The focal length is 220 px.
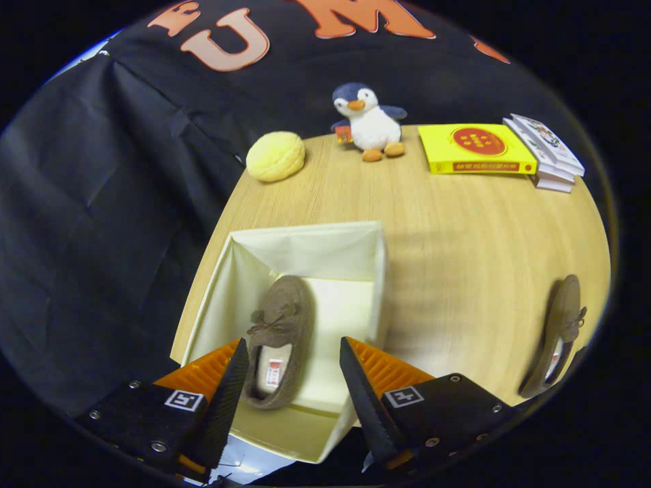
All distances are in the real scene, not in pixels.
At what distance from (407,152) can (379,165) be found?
0.298 ft

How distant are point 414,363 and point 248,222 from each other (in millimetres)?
496

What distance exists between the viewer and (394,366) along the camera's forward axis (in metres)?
0.10

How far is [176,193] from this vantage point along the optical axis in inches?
31.33

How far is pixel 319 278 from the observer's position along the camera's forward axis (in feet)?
1.19

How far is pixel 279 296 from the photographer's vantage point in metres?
0.33

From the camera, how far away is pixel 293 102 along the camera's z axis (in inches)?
25.73

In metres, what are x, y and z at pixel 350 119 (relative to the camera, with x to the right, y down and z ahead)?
(0.074, -0.342, 0.458)

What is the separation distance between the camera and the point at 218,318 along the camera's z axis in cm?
23.4

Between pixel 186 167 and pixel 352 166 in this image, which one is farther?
pixel 186 167

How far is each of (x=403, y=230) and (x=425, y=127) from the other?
1.157 ft

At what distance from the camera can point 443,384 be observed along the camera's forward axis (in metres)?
0.07

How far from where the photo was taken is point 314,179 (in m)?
0.54

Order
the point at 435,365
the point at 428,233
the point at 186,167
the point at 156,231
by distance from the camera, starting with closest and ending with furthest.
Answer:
the point at 435,365, the point at 428,233, the point at 156,231, the point at 186,167

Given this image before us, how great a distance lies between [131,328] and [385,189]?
37.40 inches

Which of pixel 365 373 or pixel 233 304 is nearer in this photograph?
pixel 365 373

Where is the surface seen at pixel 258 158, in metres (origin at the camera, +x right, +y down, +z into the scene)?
(-0.161, -0.249, 0.501)
